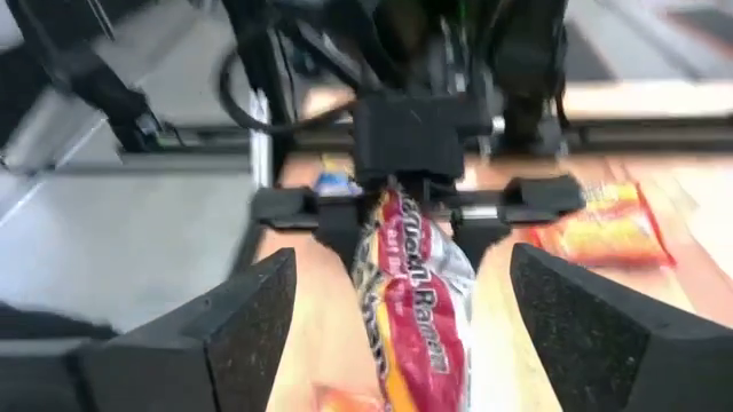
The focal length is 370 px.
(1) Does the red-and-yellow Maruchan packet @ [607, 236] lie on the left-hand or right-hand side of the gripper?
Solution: right
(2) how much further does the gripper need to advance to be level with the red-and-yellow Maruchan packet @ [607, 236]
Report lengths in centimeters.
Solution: 26.9
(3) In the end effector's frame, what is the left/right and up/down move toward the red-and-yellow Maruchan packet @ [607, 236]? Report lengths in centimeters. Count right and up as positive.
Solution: [24.9, -11.5]
